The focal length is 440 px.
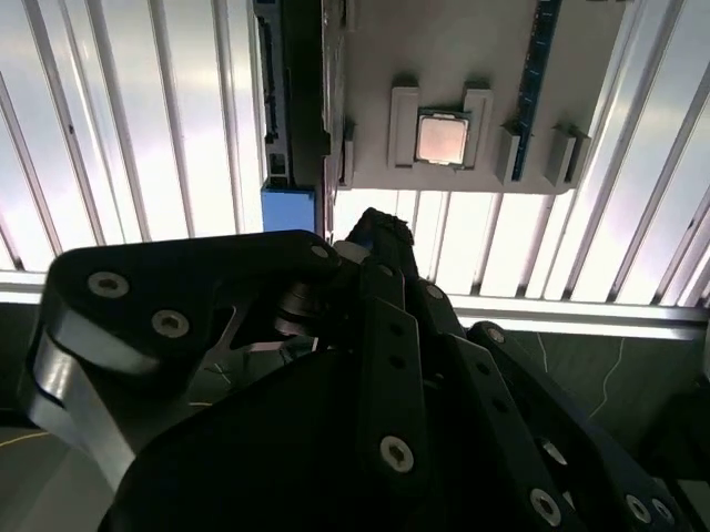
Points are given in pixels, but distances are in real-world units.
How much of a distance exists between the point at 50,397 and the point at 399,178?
0.893 feet

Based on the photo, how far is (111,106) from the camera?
0.308 metres

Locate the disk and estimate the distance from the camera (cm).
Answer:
(291,100), 15.3 cm

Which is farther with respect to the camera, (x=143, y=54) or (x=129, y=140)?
(x=129, y=140)

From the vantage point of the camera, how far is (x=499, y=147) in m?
0.302

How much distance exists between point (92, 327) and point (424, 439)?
2.12 inches

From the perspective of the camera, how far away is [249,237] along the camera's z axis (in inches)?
4.06

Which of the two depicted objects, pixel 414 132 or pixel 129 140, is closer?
pixel 414 132

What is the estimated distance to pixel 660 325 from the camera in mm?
393

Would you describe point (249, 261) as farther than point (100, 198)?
No

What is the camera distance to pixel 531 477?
0.069 m

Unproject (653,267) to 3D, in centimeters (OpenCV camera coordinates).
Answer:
(25.2, 0.3, 36.5)

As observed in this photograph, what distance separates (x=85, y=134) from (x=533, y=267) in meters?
0.364

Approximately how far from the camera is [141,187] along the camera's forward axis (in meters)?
0.341

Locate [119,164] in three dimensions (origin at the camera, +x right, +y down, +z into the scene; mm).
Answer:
(-177, -76, 332)

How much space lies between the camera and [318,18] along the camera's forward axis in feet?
0.456

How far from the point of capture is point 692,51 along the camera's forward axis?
10.99 inches

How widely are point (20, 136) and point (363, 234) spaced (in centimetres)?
31.6
